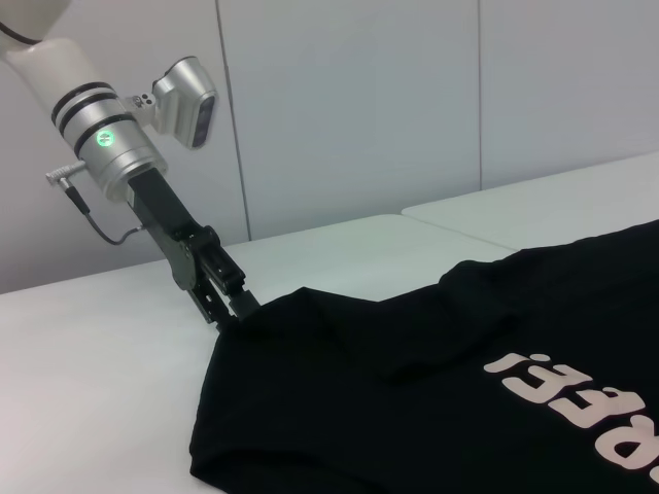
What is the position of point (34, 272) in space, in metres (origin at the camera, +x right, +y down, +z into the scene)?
(-0.386, 0.030, 0.807)

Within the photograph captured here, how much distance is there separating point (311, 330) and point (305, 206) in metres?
0.438

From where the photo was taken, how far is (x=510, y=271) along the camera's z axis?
0.617m

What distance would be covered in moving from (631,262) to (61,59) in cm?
54.6

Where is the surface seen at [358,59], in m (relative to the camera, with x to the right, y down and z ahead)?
(0.033, -0.271, 0.895)

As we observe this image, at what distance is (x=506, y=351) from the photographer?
46.2cm

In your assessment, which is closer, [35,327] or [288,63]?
[35,327]

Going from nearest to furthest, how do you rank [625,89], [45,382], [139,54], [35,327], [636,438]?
[636,438]
[45,382]
[35,327]
[139,54]
[625,89]

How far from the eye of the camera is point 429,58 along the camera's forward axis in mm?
935

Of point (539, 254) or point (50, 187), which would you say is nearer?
point (539, 254)

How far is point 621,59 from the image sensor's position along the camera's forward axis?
106.3cm

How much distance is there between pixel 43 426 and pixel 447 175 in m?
0.725

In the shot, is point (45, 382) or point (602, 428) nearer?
point (602, 428)

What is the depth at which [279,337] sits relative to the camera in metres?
0.500

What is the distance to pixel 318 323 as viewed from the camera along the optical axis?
0.509m

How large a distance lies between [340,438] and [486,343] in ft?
0.525

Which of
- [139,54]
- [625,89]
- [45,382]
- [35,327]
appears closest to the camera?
[45,382]

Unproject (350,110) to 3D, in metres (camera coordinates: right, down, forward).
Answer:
(0.022, -0.201, 0.910)

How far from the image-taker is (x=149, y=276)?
2.383ft

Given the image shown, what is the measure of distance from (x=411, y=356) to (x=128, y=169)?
0.868ft

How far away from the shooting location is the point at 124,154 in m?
0.498

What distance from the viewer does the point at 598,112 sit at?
3.529 ft

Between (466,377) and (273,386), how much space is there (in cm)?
13.4
